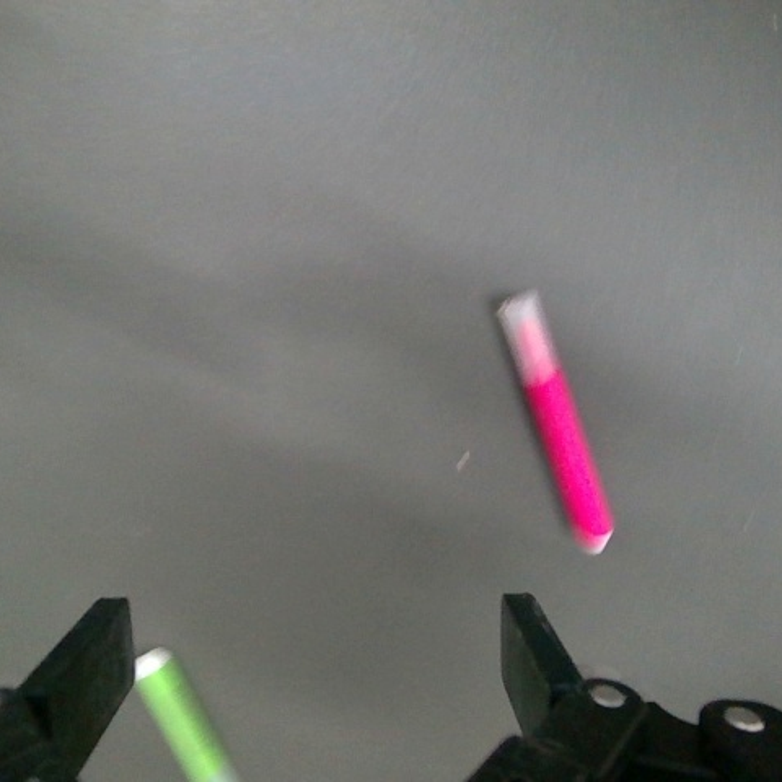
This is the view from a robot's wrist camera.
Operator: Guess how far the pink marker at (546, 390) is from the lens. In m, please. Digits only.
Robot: 0.282
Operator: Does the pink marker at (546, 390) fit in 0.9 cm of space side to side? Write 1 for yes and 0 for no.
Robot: 0
